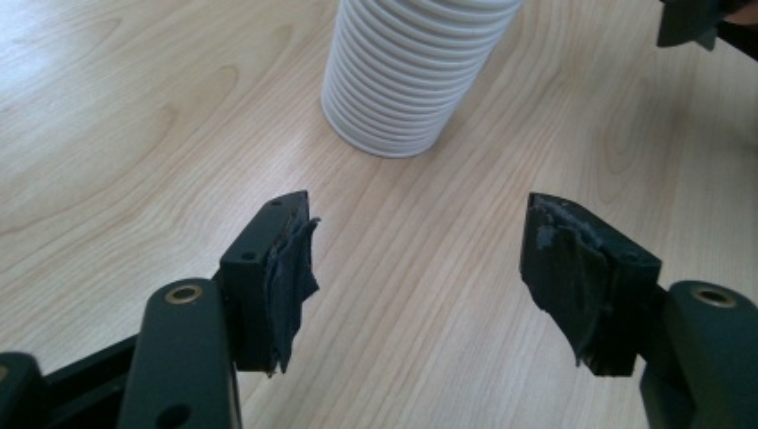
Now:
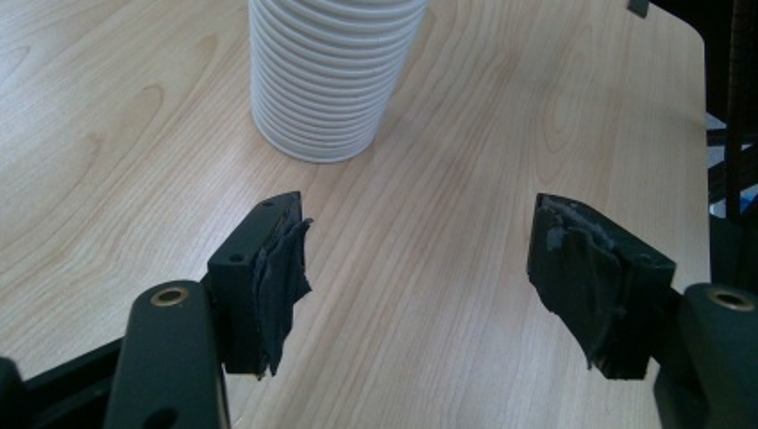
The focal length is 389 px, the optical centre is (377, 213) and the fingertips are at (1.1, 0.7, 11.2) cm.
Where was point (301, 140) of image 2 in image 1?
[367, 133]
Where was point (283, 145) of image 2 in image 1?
[349, 135]
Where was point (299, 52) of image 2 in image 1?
[383, 46]
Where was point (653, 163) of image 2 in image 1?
[719, 195]
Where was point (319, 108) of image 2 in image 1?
[389, 104]
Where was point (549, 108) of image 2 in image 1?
[612, 129]
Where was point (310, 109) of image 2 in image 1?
[380, 105]
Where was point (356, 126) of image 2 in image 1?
[426, 123]
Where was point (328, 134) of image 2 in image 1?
[394, 131]
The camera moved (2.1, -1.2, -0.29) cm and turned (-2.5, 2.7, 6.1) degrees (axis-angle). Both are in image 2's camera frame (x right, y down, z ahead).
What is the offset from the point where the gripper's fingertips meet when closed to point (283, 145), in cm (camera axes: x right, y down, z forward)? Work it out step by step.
Same point in image 1: (349, 135)
Lens distortion: small
Corrected for the turn = (349, 135) rotated by (2.5, -2.7, -6.1) degrees = (321, 121)
Shift in x = 321 - 283 = 38 px
Pixels from centre = 321 - 377 = -56 px
Depth = (focal length * move right - pixels from centre * move ahead) / shift = (389 * 2.1 - (-56) * (-0.29)) / 38 = (816.9 - 16.24) / 38 = 800.66 / 38 = 21.1 cm
Right of the camera = (x - centre x) * depth / focal length = (283 - 377) * 21.1 / 389 = -5.1 cm
Down from the camera = (y - centre y) * depth / focal length = (145 - 213) * 21.1 / 389 = -3.7 cm
Offset = (right, down, depth) - fingertips = (-5.1, -3.7, 21.1) - (1.1, 0.7, 11.2) = (-6.2, -4.4, 9.9) cm
Between the fingers? no
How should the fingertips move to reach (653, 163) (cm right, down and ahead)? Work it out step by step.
Same point in image 1: (719, 195)
Lens distortion: small
Corrected for the turn = (719, 195) rotated by (2.5, -2.7, -6.1) degrees = (685, 145)
Shift in x = 685 - 653 = 32 px
Pixels from centre = 685 - 377 = 308 px
Depth = (focal length * move right - pixels from centre * move ahead) / shift = (389 * 2.1 - 308 * (-0.29)) / 32 = (816.9 - (-89.32)) / 32 = 906.22 / 32 = 28.3 cm
Right of the camera ~ 20.4 cm
Down from the camera ~ -3.7 cm
Offset = (right, down, depth) - fingertips = (20.4, -3.7, 28.3) - (1.1, 0.7, 11.2) = (19.3, -4.4, 17.1) cm
Between the fingers? no
